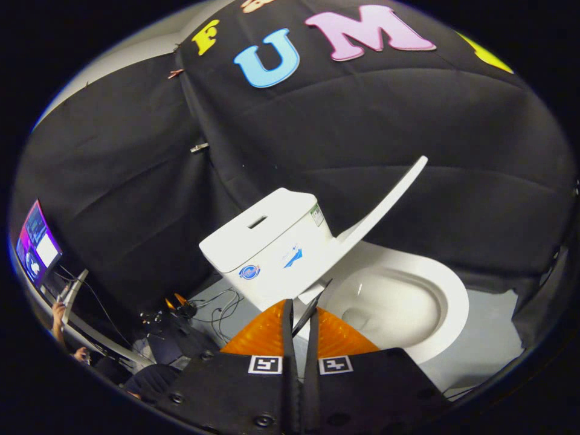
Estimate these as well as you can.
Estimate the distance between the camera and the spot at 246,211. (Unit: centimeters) 67.1 cm
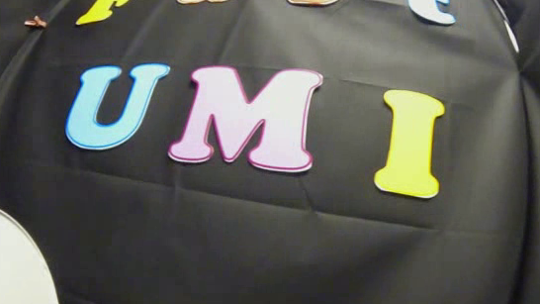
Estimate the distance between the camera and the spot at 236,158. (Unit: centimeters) 77.6 cm
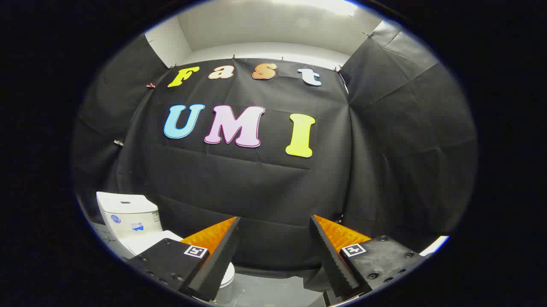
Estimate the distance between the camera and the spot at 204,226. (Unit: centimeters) 65.6 cm
